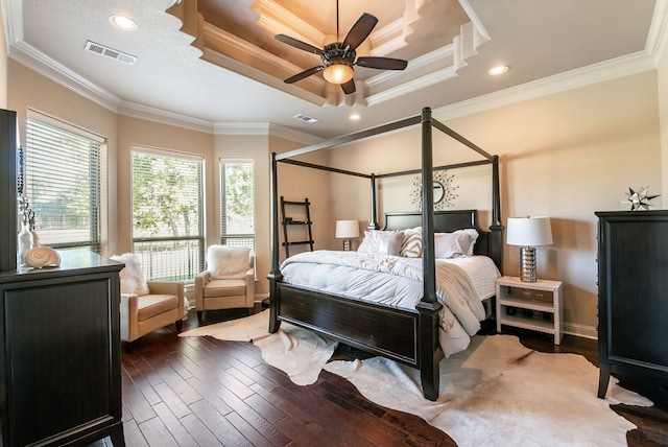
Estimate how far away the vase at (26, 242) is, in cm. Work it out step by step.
Edges: (24, 224), (24, 264)
True size ≈ 22.8 cm
Size in pixels = 264 - 224 = 40 px
Focal length ≈ 290 px
Distance from the camera = focal length · true size / size in pixels = 290 · 22.8 / 40 = 165.3 cm
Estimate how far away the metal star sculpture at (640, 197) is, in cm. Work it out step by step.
Edges: (625, 194), (660, 194)
True size ≈ 28.8 cm
Size in pixels = 660 - 625 = 35 px
Distance from the camera = focal length · true size / size in pixels = 290 · 28.8 / 35 = 238.6 cm
